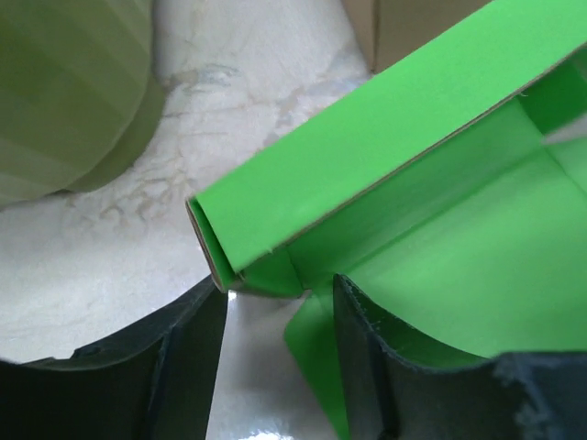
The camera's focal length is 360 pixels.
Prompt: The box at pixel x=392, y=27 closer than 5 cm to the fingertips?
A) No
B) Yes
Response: A) No

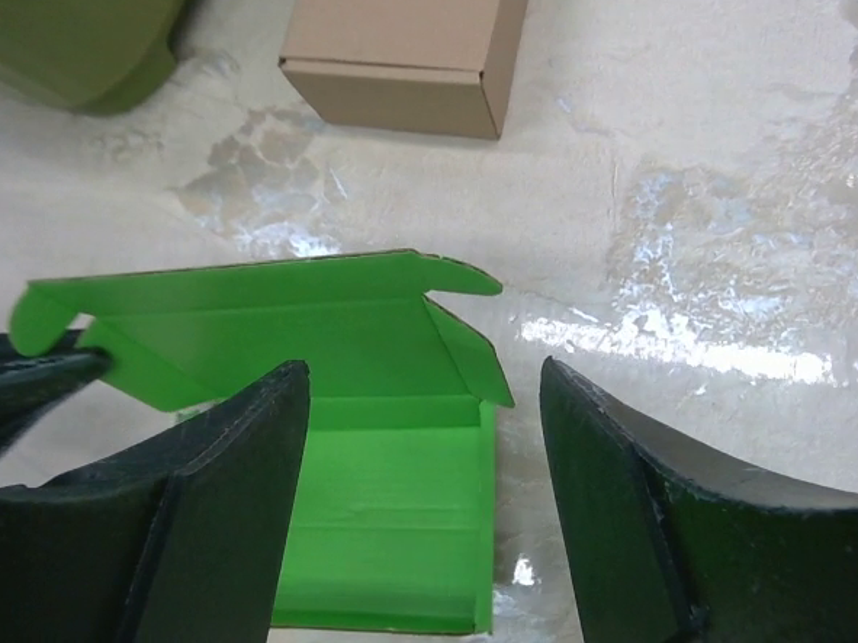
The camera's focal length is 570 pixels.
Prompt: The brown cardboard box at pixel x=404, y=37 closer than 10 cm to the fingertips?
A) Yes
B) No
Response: B) No

